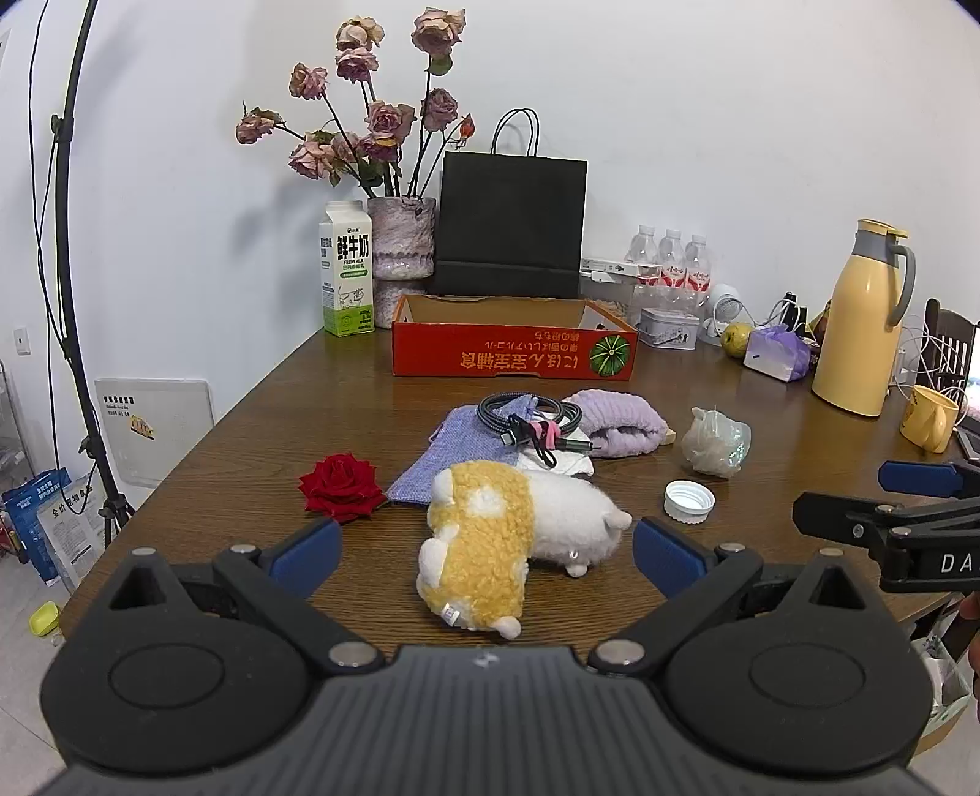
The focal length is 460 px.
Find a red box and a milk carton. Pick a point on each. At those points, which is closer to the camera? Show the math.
Red box: pixel (440, 335), depth ≈ 56.2 cm
Milk carton: pixel (345, 230), depth ≈ 69.0 cm
Depths: 56.2 < 69.0
Closer: red box
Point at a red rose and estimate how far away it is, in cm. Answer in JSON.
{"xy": [342, 487], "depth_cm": 30.0}
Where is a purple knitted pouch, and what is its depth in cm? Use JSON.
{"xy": [460, 438], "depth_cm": 39.4}
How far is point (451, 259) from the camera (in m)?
0.771
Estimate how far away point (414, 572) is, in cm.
26.7
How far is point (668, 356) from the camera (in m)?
0.763
